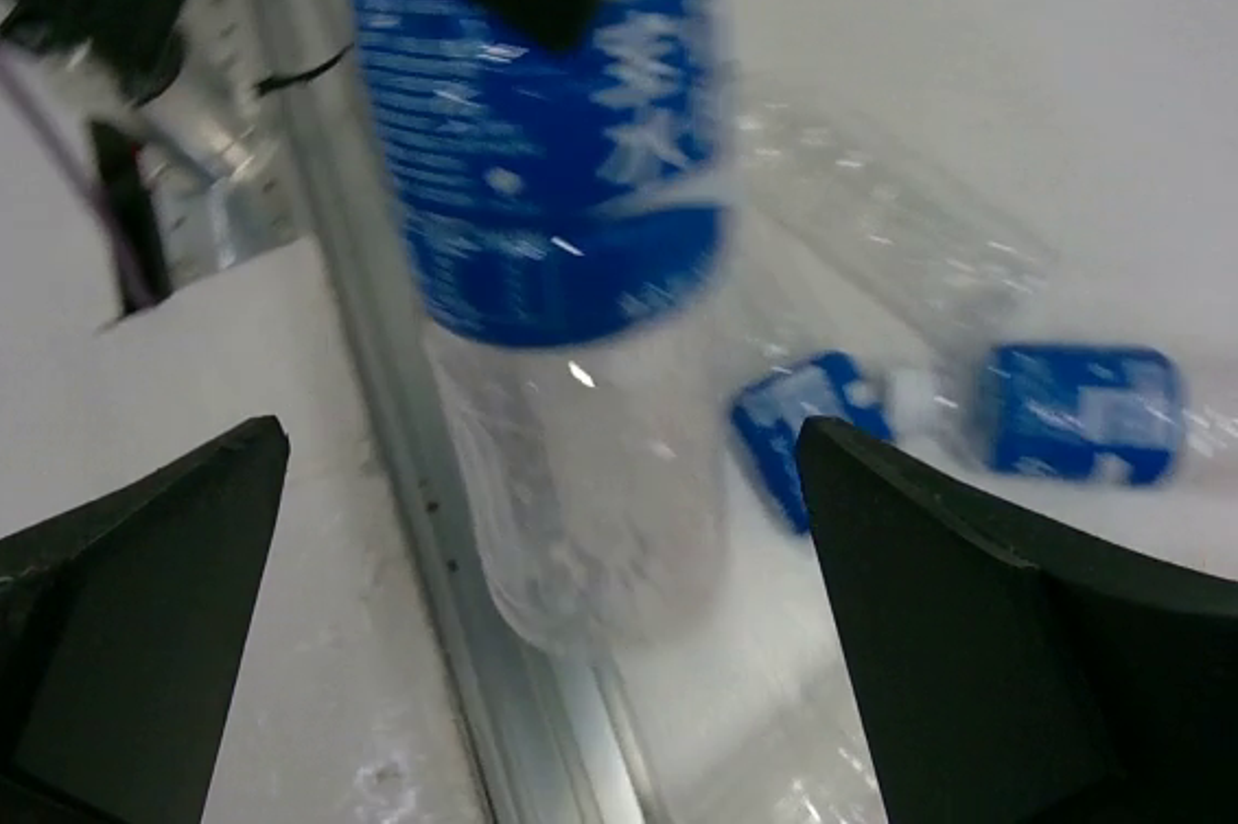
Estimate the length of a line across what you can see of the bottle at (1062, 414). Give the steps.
True size ≈ 5.9 cm
Edge pixels: (1059, 477), (1067, 342)
Size in the image = √((1067 - 1059)² + (477 - 342)²) = 135 px
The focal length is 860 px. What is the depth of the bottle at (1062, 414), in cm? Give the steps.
Depth = focal length · true size / size in the image = 860 · 5.9 / 135 = 37.6 cm
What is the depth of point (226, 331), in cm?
49.2
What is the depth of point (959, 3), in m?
0.48
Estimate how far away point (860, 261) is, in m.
0.45
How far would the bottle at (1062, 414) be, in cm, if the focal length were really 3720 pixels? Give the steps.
Depth = focal length · true size / size in the image = 3720 · 5.9 / 135 = 162.6 cm
